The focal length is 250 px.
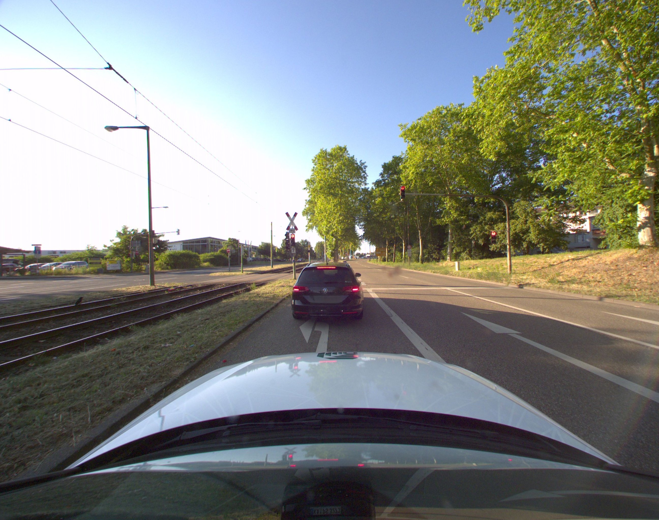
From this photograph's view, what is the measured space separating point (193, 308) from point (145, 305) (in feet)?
8.32

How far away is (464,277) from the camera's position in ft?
58.7

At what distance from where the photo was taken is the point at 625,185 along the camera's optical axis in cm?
1468

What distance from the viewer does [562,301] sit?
327 inches

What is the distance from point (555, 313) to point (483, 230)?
24852mm

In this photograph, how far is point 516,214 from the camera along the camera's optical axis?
27589mm

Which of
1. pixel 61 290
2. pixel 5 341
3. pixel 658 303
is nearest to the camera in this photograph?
pixel 5 341

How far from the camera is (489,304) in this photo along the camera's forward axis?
313 inches

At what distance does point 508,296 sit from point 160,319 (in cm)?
1179

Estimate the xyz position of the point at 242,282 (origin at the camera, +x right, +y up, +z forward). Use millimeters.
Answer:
(-6014, -1594, 16237)

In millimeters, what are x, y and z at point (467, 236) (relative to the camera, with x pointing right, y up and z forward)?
(18229, 3000, 33616)

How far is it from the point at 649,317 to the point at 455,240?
31.6 metres

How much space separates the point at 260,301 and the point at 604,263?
1655 centimetres

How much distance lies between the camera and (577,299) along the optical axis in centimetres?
851

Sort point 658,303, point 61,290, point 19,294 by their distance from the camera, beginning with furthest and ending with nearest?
point 61,290 > point 19,294 > point 658,303

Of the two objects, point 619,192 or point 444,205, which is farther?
point 444,205

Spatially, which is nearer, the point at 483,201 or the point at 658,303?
the point at 658,303

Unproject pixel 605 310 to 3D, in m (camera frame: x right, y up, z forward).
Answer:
(7.49, -1.42, 6.81)

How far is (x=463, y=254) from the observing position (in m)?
38.8

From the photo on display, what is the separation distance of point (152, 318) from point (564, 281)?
1652cm

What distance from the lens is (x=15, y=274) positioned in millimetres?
29363

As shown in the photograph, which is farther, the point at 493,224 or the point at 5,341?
the point at 493,224

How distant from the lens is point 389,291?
36.9 ft
